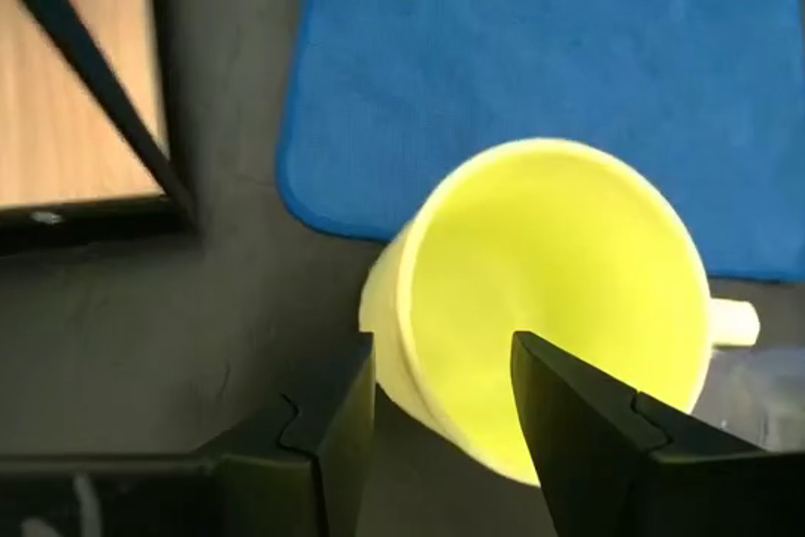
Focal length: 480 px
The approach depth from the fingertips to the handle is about three centimetres.
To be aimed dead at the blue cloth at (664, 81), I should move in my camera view up.
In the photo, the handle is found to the right of the gripper.
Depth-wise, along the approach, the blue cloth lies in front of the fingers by seventeen centimetres.
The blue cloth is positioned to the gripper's right.
